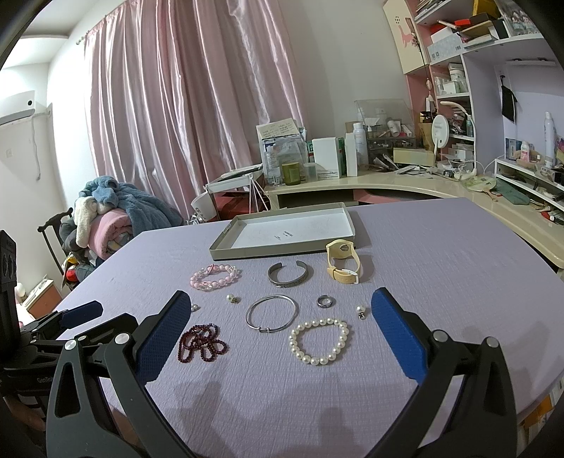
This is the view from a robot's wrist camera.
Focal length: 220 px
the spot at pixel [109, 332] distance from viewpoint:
10 centimetres
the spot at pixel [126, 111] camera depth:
110 centimetres
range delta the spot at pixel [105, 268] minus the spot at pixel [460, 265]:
24 centimetres
